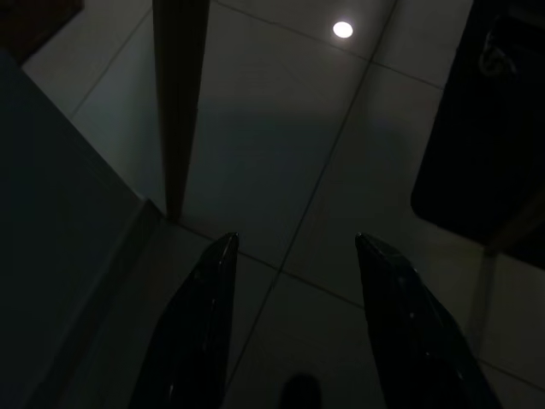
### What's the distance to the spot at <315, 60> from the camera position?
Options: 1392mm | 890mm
890mm

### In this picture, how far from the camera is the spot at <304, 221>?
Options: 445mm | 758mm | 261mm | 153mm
758mm

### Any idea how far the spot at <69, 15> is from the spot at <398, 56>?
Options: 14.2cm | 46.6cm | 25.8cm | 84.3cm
84.3cm

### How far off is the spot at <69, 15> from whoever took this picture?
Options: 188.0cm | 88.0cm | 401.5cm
88.0cm

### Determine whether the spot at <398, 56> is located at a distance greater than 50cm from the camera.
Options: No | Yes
Yes

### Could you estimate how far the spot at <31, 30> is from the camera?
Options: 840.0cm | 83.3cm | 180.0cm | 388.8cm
83.3cm

